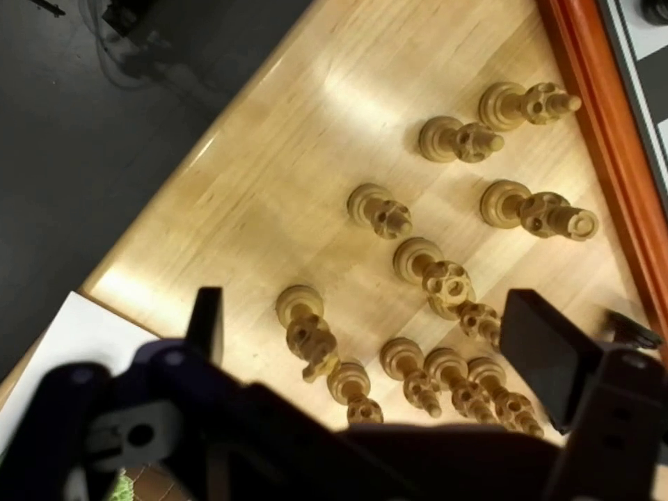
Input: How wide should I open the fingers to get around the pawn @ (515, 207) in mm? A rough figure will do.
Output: 23 millimetres.
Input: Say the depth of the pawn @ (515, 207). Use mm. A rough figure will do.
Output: 299 millimetres.
